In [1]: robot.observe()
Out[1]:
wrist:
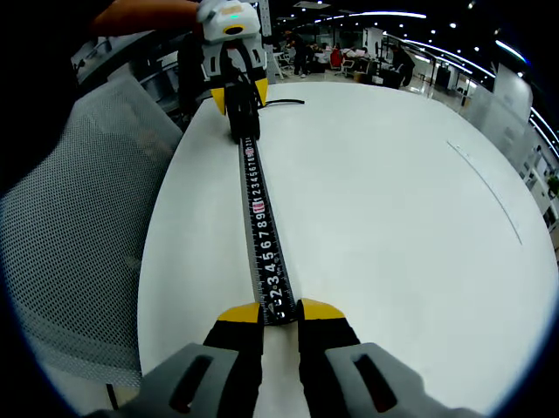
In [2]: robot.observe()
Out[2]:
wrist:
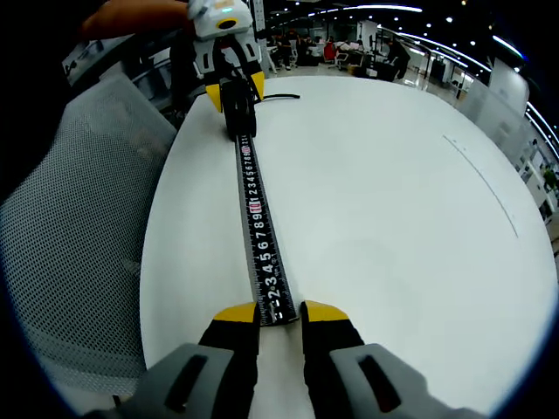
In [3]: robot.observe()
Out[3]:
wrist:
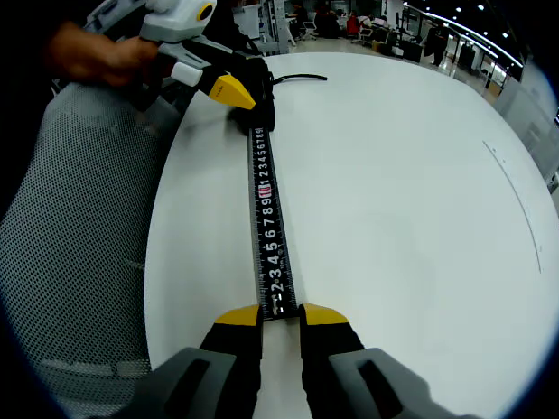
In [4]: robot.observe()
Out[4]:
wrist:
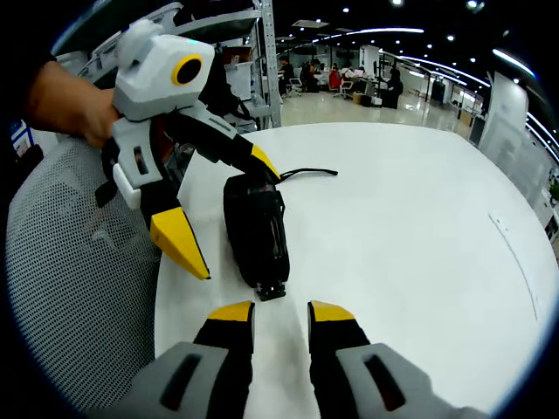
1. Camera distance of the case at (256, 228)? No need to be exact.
14 cm
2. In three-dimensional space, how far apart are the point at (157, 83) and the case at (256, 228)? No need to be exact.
14 cm
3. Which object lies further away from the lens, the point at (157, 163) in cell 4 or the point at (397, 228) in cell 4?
the point at (397, 228) in cell 4
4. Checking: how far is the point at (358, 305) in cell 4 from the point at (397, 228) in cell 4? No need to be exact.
12 cm
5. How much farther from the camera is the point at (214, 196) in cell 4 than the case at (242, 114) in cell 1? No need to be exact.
4 cm
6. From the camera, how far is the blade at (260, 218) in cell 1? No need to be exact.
16 cm
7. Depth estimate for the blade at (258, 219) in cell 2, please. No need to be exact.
16 cm
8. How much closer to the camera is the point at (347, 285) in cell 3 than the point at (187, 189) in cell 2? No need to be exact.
8 cm
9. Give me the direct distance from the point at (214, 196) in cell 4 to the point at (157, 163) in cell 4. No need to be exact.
18 cm
